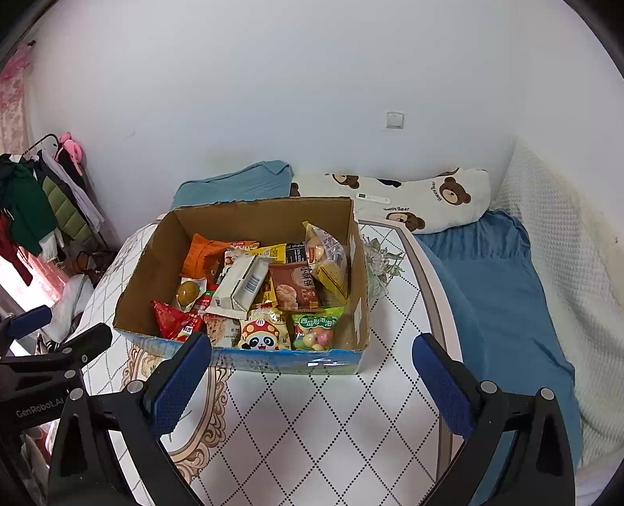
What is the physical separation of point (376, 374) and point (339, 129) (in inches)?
41.34

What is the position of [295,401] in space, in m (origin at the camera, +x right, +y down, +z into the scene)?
(-0.021, 0.191, 0.273)

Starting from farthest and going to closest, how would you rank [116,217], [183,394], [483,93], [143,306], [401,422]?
[116,217] → [483,93] → [143,306] → [401,422] → [183,394]

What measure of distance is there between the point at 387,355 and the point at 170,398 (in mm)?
302

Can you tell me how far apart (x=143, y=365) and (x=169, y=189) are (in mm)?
1325

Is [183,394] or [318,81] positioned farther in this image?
[318,81]

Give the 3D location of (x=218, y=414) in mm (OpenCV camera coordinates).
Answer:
(-128, 220, 264)

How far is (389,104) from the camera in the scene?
91.8 centimetres

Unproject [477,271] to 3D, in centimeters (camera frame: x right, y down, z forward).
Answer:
(65.2, 6.4, 80.4)

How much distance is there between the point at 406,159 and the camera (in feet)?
3.564

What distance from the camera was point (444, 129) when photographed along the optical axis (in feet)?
3.092

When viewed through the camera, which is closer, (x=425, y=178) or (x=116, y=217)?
(x=425, y=178)

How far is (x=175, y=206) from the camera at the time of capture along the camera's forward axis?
118.9 centimetres

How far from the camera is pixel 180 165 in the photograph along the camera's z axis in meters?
1.207

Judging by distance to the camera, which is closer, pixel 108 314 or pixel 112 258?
pixel 108 314

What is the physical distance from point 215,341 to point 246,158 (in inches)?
43.04

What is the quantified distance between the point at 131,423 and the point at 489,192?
1.338 m

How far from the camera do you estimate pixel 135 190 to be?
1.316m

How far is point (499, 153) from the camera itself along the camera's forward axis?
0.938 meters

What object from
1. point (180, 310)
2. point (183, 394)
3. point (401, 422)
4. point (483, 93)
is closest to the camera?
point (183, 394)

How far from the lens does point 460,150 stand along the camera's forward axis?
99.2cm

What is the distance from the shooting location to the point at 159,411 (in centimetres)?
5.8

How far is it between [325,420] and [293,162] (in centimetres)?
114.5
